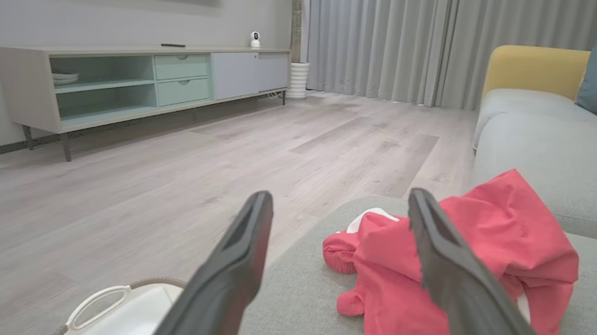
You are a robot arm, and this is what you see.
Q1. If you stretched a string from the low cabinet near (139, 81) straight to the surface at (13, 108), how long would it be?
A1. 0.6 meters.

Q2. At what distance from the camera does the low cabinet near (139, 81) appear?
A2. 2.0 meters.

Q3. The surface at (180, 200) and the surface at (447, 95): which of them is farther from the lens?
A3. The surface at (447, 95).

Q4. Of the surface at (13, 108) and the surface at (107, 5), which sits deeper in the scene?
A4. The surface at (107, 5).

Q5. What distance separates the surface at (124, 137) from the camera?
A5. 2.2 meters.

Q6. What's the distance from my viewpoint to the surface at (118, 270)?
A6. 1.0 meters.

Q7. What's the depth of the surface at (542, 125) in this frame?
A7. 1.2 meters.

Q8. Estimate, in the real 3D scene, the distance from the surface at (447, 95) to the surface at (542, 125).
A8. 2.6 meters.

